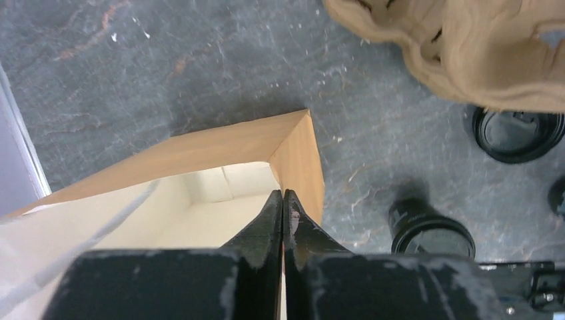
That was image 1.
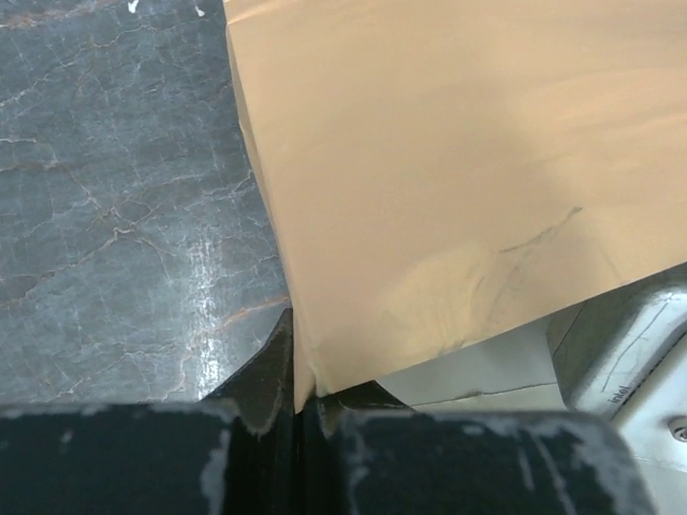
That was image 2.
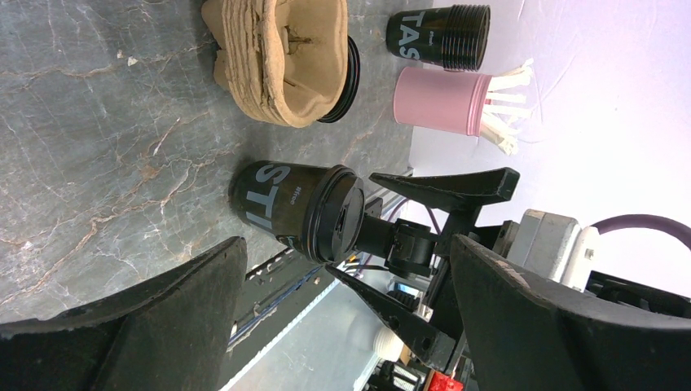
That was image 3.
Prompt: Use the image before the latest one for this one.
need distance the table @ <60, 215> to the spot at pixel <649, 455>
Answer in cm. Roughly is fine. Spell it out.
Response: Thirty-five centimetres.

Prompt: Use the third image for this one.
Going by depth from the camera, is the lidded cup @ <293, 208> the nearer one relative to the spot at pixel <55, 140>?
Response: No.

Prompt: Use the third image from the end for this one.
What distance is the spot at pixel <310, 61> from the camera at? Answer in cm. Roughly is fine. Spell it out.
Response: Thirty-seven centimetres.

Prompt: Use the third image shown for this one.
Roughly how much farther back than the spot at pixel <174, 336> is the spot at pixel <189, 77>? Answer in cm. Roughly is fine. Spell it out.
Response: Seventeen centimetres.

